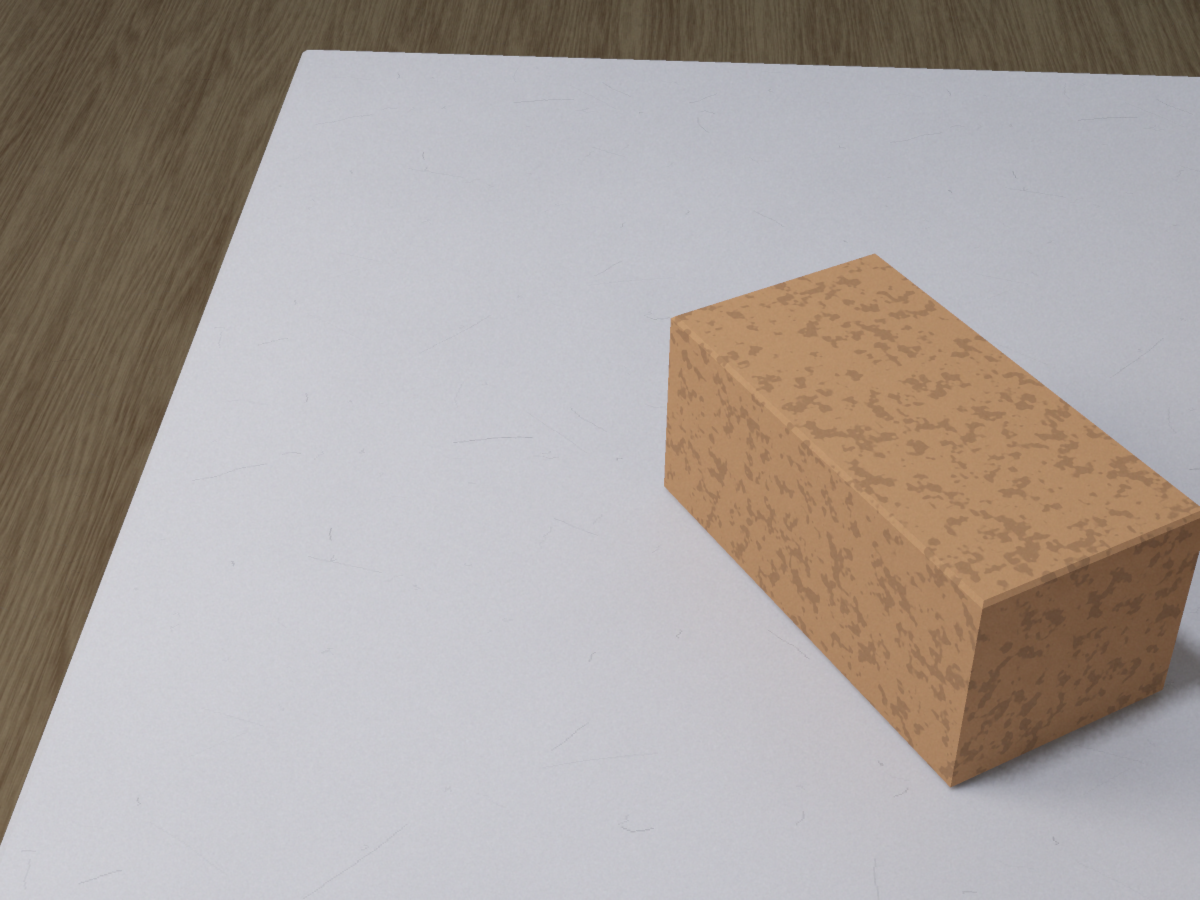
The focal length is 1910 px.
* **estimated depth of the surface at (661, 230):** 476 millimetres
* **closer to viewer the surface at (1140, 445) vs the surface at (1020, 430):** the surface at (1020, 430)
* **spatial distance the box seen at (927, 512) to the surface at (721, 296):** 142 millimetres
